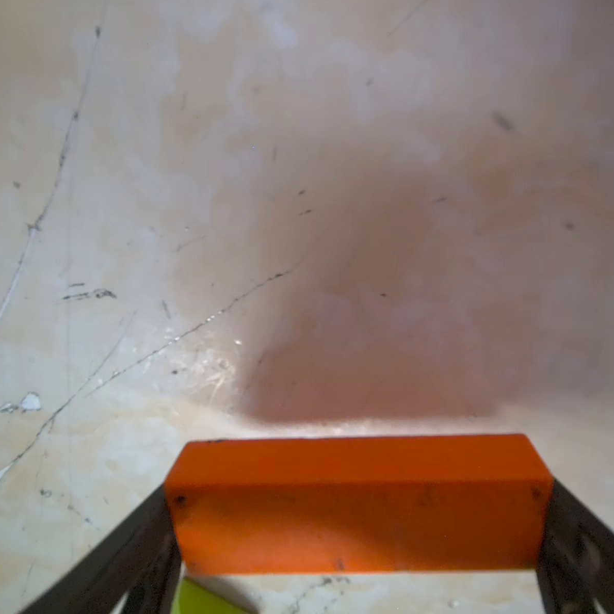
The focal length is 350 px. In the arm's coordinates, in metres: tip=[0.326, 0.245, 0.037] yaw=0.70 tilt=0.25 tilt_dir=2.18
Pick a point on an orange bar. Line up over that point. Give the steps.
Orange bar: pixel (357, 504)
Going straight down, the gripper lands at: (343, 499)
Error right in the image ≈ 0.003 m
Error up in the image ≈ 0.007 m
Image right, in the arm's axes = (cos(yaw), sin(yaw)) = (cos(0.70), sin(0.70)) = (0.765, 0.644)
Image up, in the arm's axes = (-sin(yaw), cos(yaw)) = (-0.644, 0.765)
Move = error right × image right + error up × image up = 0.003 × (0.765, 0.644) + 0.007 × (-0.644, 0.765) = (-0.002, 0.007) m
New position = tip + move = (0.326, 0.245) + (-0.002, 0.007) = (0.324, 0.252) m
Length of the move = √((-0.002)² + 0.007²) = 0.007 m
Lined up already (within 0.02 m)? 0.007 < 0.02, so yes
